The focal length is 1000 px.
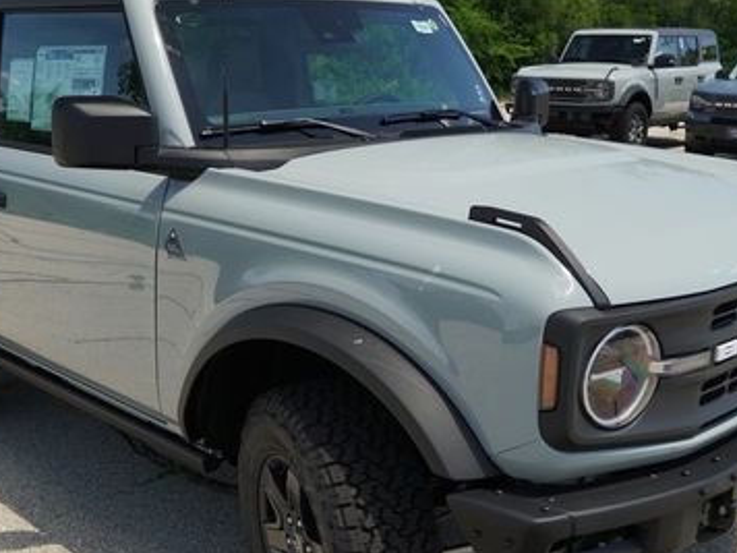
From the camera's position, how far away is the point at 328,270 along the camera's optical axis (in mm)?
2573

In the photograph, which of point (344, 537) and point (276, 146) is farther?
point (276, 146)

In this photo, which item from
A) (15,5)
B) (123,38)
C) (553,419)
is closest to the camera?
(553,419)

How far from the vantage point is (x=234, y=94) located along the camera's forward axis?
10.7ft

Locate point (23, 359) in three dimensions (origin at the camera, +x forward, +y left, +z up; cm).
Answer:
(398, 139, -33)

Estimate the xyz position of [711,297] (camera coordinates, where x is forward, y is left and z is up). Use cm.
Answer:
(238, -80, -5)

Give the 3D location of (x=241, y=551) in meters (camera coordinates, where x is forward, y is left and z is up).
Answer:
(3.55, 0.46, -1.00)

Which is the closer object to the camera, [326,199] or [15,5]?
[326,199]

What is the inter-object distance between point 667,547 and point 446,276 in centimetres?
82

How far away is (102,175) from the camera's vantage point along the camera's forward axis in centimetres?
327

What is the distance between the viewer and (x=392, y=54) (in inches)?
148

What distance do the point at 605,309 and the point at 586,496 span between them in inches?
17.0

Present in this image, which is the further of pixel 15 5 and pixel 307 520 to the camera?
pixel 15 5

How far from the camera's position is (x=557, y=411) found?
2.19 m

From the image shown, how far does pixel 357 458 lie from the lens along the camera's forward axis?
99.2 inches

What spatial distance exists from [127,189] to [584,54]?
580 inches

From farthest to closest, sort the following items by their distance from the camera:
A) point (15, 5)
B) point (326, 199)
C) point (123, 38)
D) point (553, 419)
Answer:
point (15, 5) → point (123, 38) → point (326, 199) → point (553, 419)

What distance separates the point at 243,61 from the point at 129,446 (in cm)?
200

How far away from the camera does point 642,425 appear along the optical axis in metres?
2.33

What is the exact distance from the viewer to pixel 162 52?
3.18 metres

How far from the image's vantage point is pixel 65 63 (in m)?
3.61

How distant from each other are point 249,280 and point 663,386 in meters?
1.12

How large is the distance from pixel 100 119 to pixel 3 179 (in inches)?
45.0
